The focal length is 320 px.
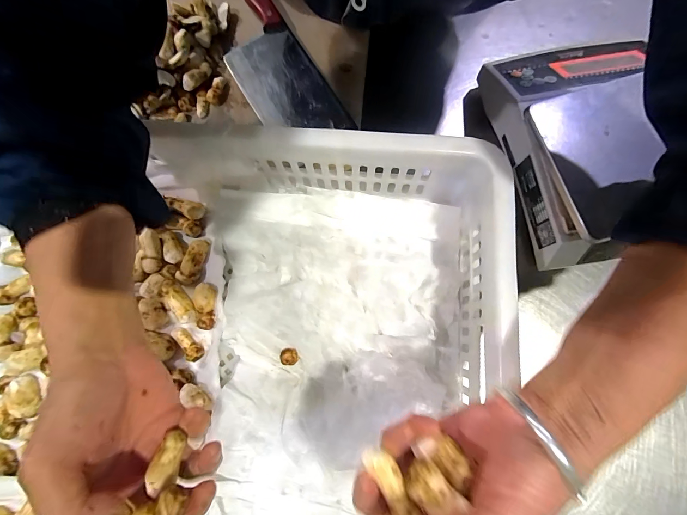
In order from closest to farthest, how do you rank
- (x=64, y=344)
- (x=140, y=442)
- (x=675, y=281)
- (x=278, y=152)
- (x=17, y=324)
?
(x=675, y=281) < (x=64, y=344) < (x=140, y=442) < (x=278, y=152) < (x=17, y=324)

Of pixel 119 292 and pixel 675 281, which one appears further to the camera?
pixel 119 292

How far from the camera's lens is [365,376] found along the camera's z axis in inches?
12.12

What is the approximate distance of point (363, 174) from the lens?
33.3cm

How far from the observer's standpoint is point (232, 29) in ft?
1.433

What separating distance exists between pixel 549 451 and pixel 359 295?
0.211 meters

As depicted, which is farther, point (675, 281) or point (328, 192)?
point (328, 192)

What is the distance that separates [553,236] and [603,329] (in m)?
0.132

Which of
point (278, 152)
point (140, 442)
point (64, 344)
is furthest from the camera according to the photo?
point (278, 152)

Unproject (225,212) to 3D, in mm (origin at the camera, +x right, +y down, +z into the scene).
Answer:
(-126, -48, 342)

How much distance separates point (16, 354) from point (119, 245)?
204mm

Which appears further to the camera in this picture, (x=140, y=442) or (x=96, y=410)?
(x=140, y=442)

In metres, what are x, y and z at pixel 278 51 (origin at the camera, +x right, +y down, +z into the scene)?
(-0.085, -0.271, 0.422)

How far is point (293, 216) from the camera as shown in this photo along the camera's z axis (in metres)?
0.371

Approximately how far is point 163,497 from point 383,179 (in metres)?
0.309

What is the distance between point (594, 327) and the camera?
19.6 cm

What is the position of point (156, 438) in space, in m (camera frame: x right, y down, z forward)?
(-0.131, 0.127, 0.224)

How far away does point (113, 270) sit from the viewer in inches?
8.82

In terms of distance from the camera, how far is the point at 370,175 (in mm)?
334

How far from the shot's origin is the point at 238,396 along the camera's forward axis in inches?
12.30

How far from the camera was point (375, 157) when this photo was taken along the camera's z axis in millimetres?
305

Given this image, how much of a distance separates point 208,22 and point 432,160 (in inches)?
14.00

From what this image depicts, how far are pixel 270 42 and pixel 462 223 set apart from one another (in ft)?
1.124
